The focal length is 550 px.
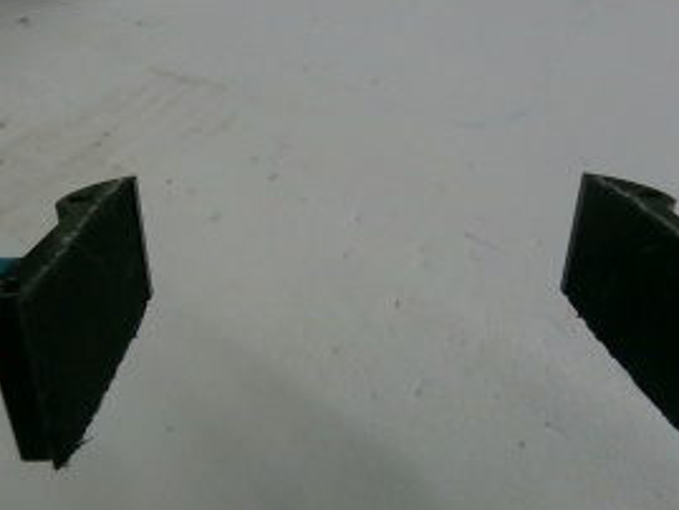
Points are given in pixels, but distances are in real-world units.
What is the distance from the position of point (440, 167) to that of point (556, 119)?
0.07 metres

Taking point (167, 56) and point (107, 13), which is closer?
point (167, 56)

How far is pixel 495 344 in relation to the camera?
181 millimetres

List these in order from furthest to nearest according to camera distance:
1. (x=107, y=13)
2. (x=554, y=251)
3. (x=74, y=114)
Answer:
1. (x=107, y=13)
2. (x=74, y=114)
3. (x=554, y=251)

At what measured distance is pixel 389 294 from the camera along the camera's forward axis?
0.634ft

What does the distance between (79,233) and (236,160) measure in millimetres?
162

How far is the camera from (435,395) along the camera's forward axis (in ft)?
0.55

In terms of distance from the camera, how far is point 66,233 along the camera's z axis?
0.08m

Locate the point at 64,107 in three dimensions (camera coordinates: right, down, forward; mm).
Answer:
(-138, -74, 265)

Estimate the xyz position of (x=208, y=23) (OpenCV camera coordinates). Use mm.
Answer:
(-79, -139, 322)

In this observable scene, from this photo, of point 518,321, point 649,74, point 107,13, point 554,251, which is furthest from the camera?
point 107,13

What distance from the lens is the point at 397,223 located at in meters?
0.21

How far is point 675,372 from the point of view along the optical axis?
8.4 centimetres

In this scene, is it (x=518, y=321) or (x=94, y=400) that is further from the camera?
(x=518, y=321)

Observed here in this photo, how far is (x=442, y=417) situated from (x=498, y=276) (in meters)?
0.06

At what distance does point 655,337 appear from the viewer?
0.09 m

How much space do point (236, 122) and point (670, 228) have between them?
20.8 cm

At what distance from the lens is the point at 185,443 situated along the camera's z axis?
15.7 cm

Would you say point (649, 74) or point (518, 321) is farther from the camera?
point (649, 74)

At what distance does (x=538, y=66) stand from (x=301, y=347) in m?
0.21

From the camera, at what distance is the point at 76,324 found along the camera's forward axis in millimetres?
79

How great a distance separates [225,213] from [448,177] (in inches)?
3.69

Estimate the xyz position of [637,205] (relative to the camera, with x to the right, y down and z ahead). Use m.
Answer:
(0.049, -0.008, 0.092)
